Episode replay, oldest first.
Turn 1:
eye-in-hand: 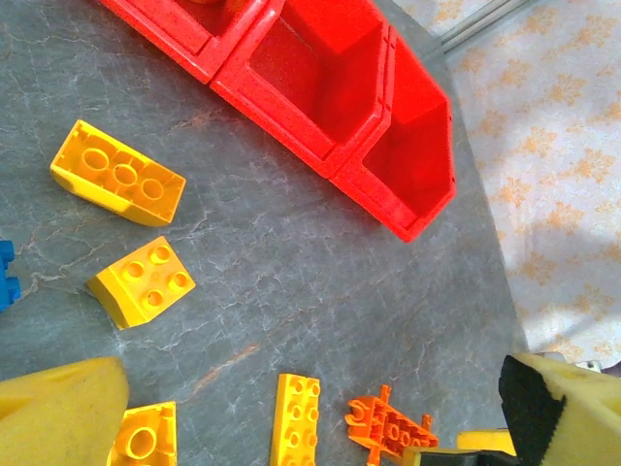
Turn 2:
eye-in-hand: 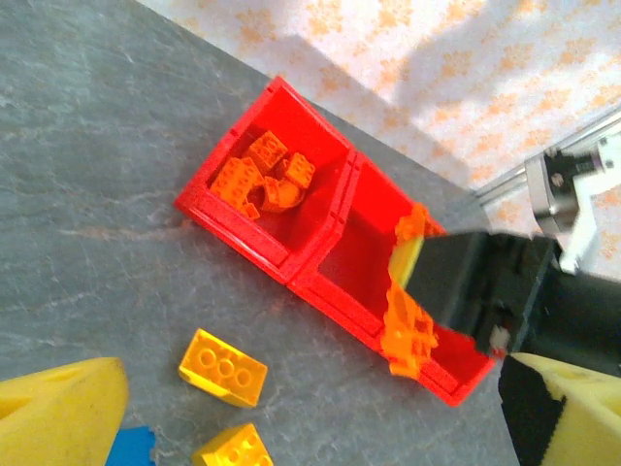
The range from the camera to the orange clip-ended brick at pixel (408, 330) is 24.6 cm.
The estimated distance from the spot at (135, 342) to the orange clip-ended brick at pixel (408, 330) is 18.9 cm.
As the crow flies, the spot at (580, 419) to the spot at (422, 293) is 16.3 cm.
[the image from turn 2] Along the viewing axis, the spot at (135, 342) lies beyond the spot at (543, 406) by 19.5 cm.
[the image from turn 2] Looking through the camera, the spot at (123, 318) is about 27.1 cm away.
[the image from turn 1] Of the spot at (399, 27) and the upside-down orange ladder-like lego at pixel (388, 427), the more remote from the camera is the spot at (399, 27).
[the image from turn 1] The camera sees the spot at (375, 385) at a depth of 33.4 cm.
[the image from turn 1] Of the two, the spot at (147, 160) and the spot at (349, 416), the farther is the spot at (349, 416).
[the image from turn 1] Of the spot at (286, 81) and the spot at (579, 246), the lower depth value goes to the spot at (286, 81).
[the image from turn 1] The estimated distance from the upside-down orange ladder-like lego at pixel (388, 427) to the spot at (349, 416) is 3.7 cm.
